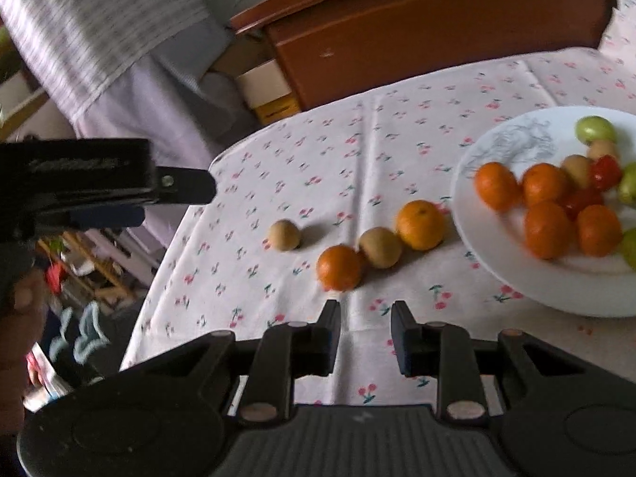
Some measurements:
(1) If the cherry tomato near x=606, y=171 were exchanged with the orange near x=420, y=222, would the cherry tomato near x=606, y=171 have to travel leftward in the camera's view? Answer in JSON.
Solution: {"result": "yes"}
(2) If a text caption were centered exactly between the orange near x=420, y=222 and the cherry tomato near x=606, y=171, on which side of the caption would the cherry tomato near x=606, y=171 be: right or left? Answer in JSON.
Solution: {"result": "right"}
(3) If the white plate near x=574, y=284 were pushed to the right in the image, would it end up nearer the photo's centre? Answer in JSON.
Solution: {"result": "no"}
